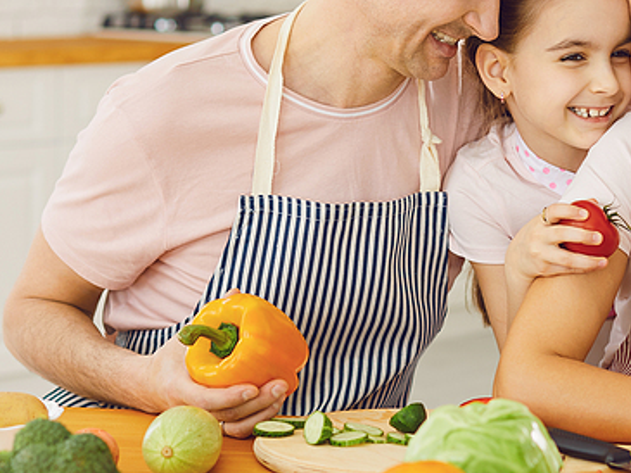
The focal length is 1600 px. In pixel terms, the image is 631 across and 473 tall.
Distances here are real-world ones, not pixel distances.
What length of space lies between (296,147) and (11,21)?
11.5ft

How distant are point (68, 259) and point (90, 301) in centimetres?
10

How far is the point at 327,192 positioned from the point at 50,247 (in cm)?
37

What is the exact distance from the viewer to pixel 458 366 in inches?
211

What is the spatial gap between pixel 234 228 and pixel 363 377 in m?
0.27

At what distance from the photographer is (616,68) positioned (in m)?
2.12

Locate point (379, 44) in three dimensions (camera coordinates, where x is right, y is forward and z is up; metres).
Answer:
(0.08, 2.09, 0.25)

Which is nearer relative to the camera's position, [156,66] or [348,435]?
[348,435]

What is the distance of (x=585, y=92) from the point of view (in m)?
2.10

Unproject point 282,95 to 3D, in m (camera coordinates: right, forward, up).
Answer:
(-0.04, 2.11, 0.19)

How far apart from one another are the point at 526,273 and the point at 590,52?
36cm

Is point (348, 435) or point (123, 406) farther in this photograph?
point (123, 406)

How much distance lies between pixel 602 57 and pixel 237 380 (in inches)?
28.8

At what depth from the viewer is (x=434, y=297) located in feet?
7.10

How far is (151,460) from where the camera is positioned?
1542mm

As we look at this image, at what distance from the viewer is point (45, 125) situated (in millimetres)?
4826

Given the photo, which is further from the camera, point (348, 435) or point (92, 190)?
point (92, 190)

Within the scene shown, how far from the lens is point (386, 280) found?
2.07m

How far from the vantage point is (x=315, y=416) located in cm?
166

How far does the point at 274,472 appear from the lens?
162 centimetres

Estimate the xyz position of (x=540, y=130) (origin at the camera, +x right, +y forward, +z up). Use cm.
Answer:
(31, 219, 15)
